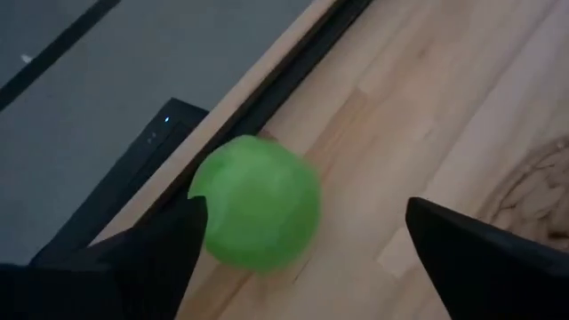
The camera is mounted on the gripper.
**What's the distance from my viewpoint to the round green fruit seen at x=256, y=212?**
Somewhere near 15.0 centimetres.

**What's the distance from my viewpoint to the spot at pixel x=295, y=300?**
Somewhere near 20.8 centimetres.

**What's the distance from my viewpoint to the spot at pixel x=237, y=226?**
Somewhere near 15.3 centimetres.

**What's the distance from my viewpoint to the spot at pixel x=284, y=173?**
Somewhere near 15.5 centimetres.

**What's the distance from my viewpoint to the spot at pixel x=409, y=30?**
Somewhere near 25.6 centimetres.

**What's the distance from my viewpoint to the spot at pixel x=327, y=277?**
Somewhere near 21.2 centimetres.

